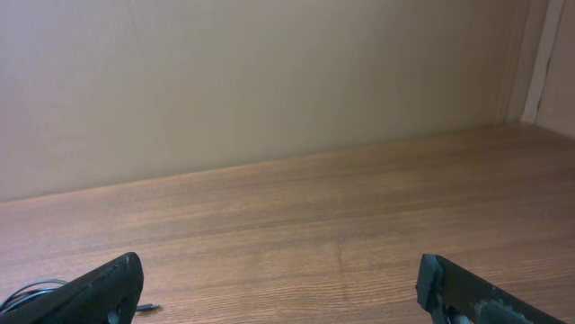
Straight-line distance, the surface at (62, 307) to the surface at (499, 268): 15 inches.
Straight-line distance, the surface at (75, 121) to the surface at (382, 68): 25 inches.
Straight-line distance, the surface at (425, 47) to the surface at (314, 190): 14 inches.
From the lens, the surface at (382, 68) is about 23 inches away.
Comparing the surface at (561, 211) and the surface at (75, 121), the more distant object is the surface at (75, 121).
